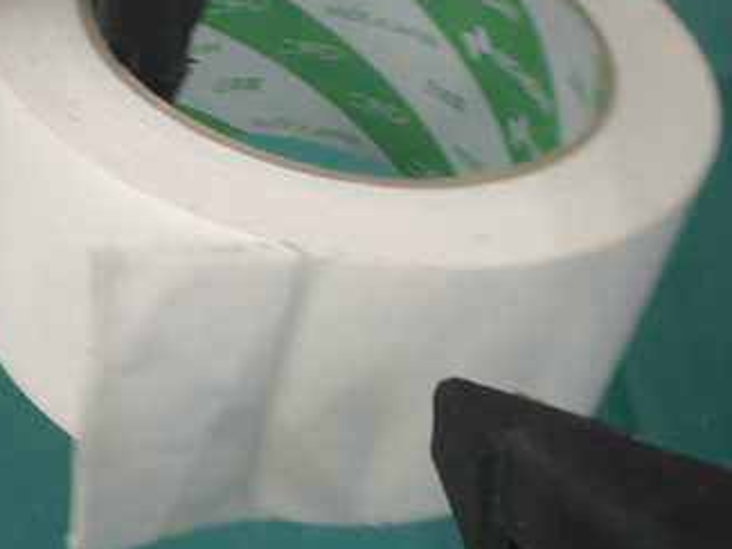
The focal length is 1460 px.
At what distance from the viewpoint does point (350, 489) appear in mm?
195

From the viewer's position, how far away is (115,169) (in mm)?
169

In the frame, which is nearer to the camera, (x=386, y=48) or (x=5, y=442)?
(x=386, y=48)

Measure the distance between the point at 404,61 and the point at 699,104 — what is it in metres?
0.061

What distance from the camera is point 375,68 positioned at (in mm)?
253

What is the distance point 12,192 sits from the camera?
0.184 metres

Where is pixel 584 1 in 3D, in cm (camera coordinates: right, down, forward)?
(3.1, -4.0, 22.0)

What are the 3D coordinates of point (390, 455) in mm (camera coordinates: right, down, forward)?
(3, 24, 191)

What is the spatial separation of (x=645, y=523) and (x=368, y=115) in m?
0.163

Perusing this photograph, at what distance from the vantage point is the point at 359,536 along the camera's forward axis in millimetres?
358

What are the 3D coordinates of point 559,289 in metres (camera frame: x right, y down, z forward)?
(0.023, 0.002, 0.180)

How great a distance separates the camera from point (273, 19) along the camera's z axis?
248mm

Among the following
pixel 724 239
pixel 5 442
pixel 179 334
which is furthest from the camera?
pixel 724 239

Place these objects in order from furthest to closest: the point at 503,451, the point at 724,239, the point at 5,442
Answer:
the point at 724,239 → the point at 5,442 → the point at 503,451

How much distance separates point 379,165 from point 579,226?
0.296ft

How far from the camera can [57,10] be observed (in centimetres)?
18.9

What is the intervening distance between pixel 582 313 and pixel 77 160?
0.066 meters

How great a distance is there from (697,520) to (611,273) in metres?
0.082

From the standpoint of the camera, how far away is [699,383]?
0.415 m

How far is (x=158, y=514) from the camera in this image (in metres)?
0.193

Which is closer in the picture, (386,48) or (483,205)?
(483,205)

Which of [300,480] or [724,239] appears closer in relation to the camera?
[300,480]

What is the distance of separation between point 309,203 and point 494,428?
0.045 m
